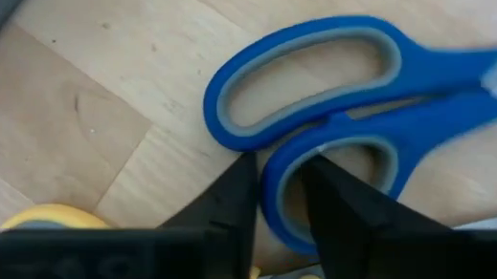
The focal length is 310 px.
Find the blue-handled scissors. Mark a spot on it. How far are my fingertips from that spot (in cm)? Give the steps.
Where the fingertips would meet: pixel (279, 165), depth ≈ 10.9 cm
Blue-handled scissors: pixel (486, 82), depth ≈ 10.0 cm
Forward = object depth − fingertip depth = 10.0 − 10.9 = -0.9 cm
Right of the fingertips ≈ 6.7 cm
Down from the fingertips ≈ -2.8 cm
Distance = √(forward² + right² + down²) = √((-0.9)² + 6.7² + (-2.8)²) = 7.3 cm
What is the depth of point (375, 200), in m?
0.070
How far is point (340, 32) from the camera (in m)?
0.101
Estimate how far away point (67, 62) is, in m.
0.121
